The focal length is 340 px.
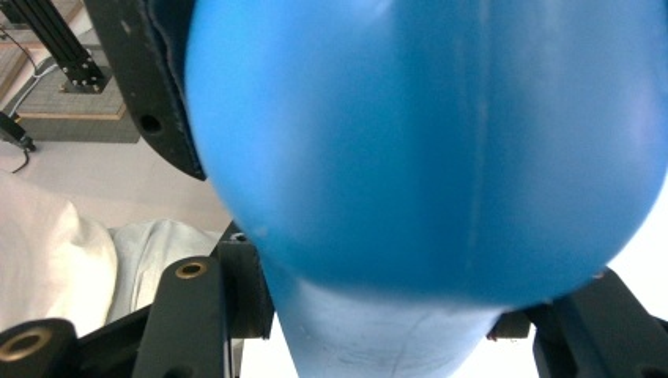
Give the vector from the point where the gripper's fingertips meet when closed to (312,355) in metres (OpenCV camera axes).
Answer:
(-0.014, 0.036, -0.026)

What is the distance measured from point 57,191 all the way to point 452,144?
1401 millimetres

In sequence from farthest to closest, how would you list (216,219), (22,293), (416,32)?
1. (216,219)
2. (22,293)
3. (416,32)

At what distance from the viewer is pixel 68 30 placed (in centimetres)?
117.3

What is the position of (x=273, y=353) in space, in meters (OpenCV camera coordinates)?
(-0.045, 0.125, 0.258)

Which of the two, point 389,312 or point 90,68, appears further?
point 90,68

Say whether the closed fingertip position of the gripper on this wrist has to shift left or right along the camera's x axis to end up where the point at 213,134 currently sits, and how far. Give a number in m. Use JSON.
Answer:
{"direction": "left", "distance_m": 0.026}

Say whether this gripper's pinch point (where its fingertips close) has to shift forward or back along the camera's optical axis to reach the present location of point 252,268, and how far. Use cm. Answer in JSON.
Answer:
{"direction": "back", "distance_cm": 3.3}

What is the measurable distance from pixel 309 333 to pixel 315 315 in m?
0.01

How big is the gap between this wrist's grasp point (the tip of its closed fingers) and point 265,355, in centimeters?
19.7

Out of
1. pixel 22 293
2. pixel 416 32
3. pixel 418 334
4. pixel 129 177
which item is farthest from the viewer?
pixel 129 177

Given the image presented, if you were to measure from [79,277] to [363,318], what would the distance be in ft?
1.34

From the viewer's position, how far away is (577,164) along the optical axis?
1.77 inches

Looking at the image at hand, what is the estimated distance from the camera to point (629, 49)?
0.04m

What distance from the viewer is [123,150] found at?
1.20m

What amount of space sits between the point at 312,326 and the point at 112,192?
124.9 cm

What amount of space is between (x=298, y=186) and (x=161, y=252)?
44.9cm

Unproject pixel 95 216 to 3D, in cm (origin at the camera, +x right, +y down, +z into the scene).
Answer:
(-73.8, 8.7, 105.4)

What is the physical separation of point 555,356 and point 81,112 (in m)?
1.57

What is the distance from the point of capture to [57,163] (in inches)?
46.11

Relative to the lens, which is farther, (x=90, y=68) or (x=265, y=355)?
(x=90, y=68)

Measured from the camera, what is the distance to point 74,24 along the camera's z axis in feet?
5.14

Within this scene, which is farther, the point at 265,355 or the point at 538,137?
the point at 265,355

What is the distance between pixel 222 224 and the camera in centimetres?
103.9

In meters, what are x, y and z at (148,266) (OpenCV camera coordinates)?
(-0.225, 0.096, 0.414)

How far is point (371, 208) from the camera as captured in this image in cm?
4.7

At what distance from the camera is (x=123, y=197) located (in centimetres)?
109.1
